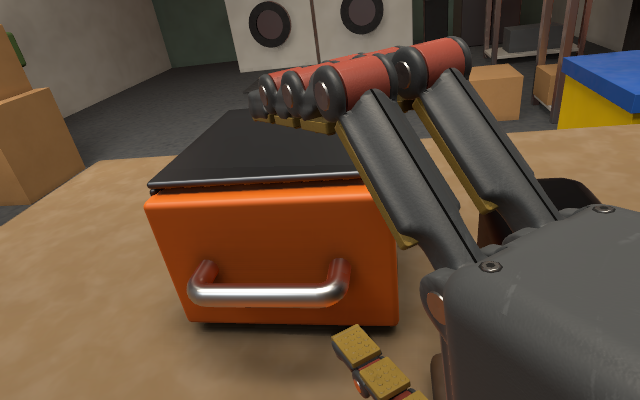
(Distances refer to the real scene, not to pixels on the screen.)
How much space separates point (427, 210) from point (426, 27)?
209.97 inches

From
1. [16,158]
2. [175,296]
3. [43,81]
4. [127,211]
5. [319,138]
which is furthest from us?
[43,81]

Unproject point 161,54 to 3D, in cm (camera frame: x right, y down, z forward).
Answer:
(-264.8, -243.1, 670.7)

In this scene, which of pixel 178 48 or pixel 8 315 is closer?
pixel 8 315

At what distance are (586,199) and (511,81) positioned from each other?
282.5 centimetres

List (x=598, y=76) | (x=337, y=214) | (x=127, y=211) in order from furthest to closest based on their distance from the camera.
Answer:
1. (x=598, y=76)
2. (x=127, y=211)
3. (x=337, y=214)

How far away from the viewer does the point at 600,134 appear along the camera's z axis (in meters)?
0.59

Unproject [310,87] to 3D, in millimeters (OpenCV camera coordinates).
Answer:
(-3, -34, 121)

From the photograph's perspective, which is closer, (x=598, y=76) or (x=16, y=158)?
(x=598, y=76)

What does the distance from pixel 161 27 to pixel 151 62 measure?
0.73 meters

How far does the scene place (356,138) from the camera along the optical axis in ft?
0.33

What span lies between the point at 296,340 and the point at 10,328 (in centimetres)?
28.5

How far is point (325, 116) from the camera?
10.9cm

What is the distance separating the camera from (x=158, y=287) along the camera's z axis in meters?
0.41

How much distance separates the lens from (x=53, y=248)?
1.673ft

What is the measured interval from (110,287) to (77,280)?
50 mm

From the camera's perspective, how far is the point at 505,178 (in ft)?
0.33

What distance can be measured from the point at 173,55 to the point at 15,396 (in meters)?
7.44

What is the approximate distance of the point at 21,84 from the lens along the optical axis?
8.781ft

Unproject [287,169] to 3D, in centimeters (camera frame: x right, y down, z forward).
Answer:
(-2.3, -2.2, 28.4)

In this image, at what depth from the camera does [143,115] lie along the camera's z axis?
168.92 inches

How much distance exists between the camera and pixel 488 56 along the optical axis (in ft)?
15.09
